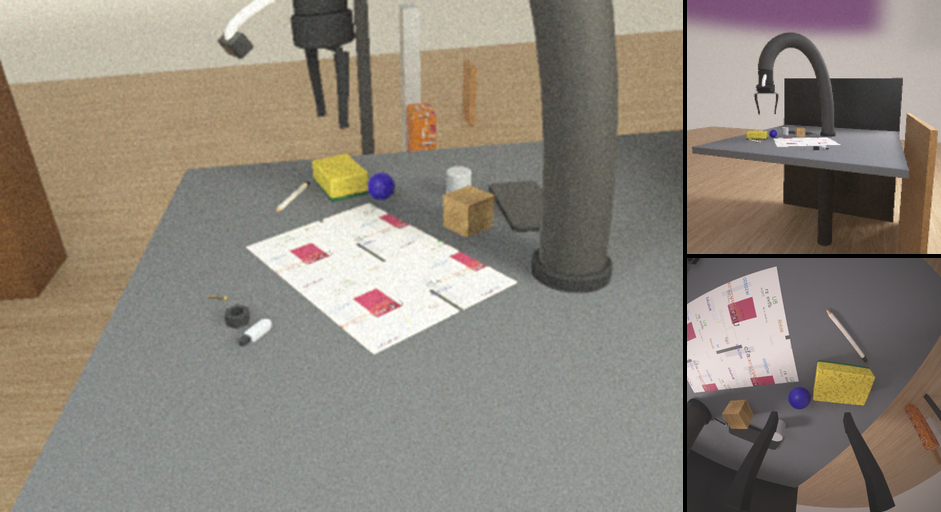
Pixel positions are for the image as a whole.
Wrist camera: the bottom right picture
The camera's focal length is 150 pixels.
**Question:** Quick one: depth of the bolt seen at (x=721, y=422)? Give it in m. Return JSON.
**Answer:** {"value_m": 0.363}

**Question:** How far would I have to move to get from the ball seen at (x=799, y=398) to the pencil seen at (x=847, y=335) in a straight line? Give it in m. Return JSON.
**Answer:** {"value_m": 0.135}

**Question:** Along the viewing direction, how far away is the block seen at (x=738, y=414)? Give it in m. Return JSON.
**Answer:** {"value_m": 0.281}

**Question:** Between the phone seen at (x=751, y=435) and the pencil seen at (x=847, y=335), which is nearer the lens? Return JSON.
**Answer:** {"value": "pencil"}

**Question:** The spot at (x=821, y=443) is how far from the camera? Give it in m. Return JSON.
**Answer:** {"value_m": 0.402}

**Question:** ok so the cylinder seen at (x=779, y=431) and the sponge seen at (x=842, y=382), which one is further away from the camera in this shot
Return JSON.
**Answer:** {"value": "cylinder"}

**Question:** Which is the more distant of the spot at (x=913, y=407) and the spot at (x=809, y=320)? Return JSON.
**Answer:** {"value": "spot at (x=913, y=407)"}

